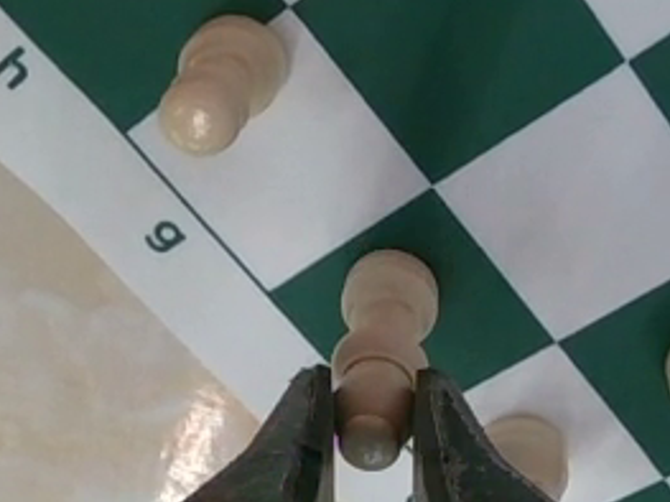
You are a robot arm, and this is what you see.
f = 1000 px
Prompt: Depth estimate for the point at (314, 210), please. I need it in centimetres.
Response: Around 17.1 centimeters.

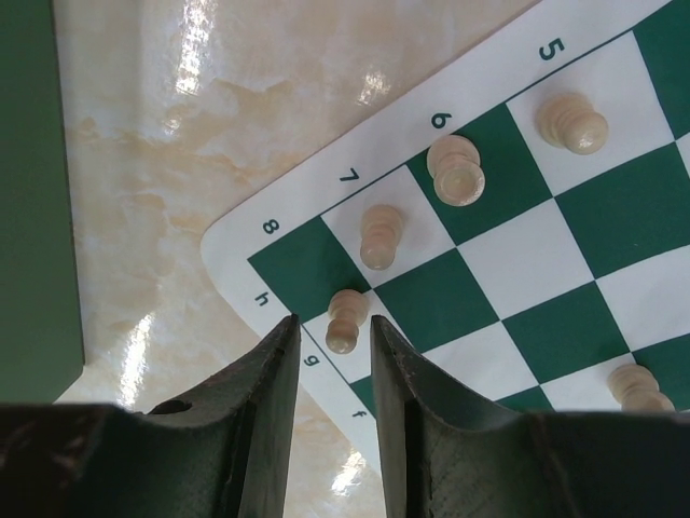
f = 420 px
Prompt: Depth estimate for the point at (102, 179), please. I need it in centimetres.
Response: Around 17.1 centimeters.

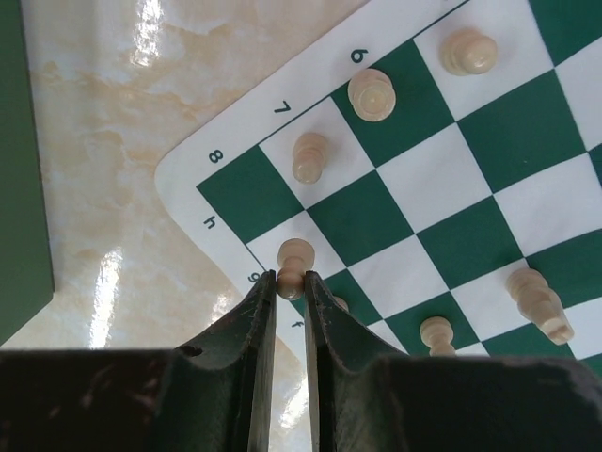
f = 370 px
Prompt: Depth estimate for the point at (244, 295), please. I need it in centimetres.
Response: Around 20.0 centimeters.

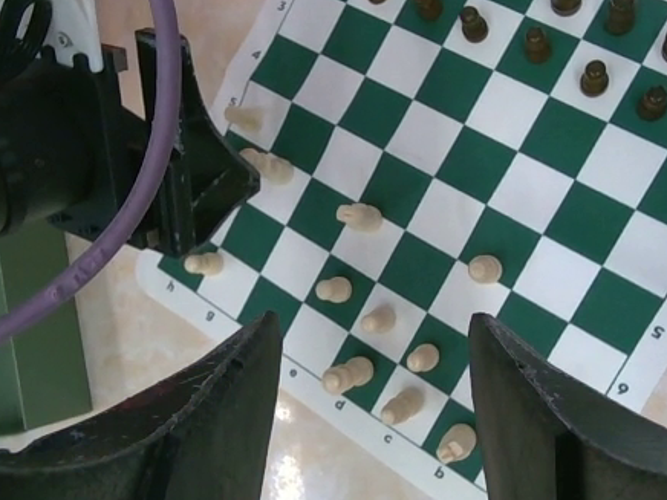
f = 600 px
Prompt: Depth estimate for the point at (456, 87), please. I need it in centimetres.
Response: Around 36.2 centimeters.

